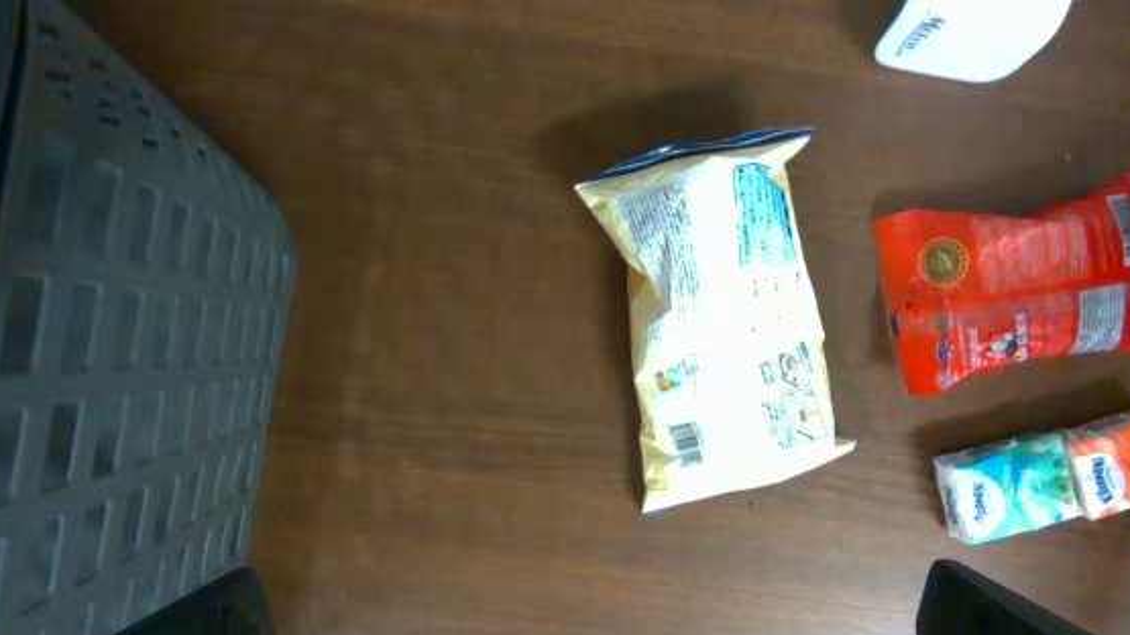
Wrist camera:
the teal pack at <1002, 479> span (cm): 7.9
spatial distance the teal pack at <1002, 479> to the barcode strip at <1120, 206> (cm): 18.0
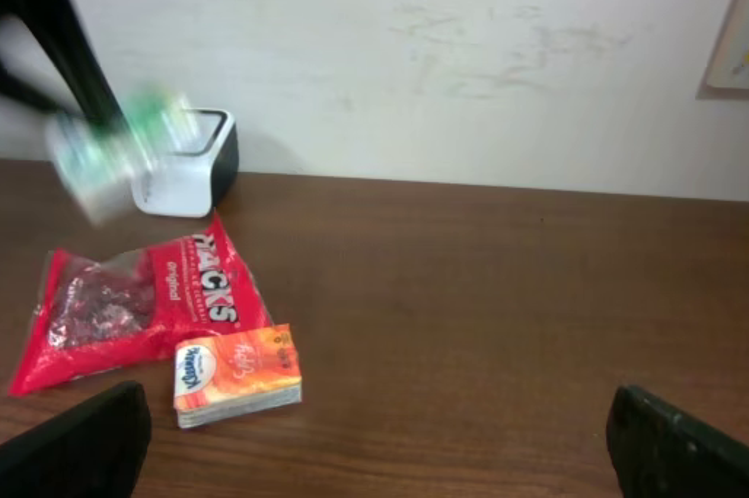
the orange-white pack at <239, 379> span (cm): 7.3
